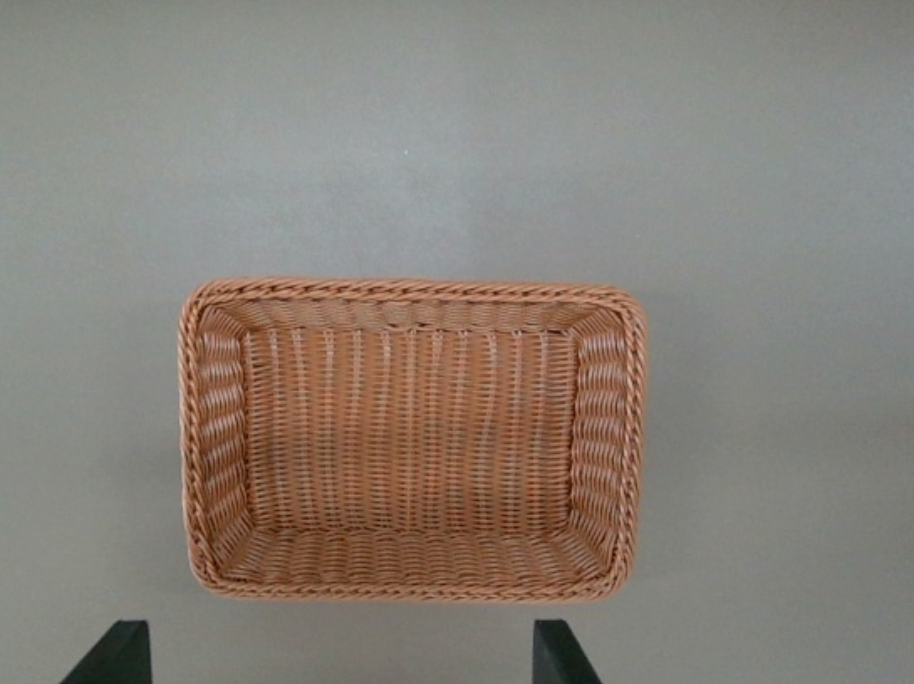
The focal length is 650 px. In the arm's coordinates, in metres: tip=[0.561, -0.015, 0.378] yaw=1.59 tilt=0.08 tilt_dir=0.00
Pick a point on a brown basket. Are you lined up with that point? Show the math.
Brown basket: pixel (396, 440)
Spot straight below the gripper: (372, 390)
Gap right in the image ≈ 0.019 m
Gap up in the image ≈ -0.041 m
Image right, in the arm's axes = (cos(yaw), sin(yaw)) = (cos(1.59), sin(1.59)) = (-0.019, 1.000)
Image up, in the arm's axes = (-sin(yaw), cos(yaw)) = (-1.000, -0.019)
Move = gap right · image right + gap up · image up = 0.019 · (-0.019, 1.000) + (-0.041) · (-1.000, -0.019) = (0.041, 0.020) m
Goal = tip + move = (0.561, -0.015) + (0.041, 0.020) = (0.602, 0.005) m
Length of the move = √(0.041² + 0.020²) = 0.046 m
Lined up (within 0.02 m)? 0.046 ≥ 0.02, so no
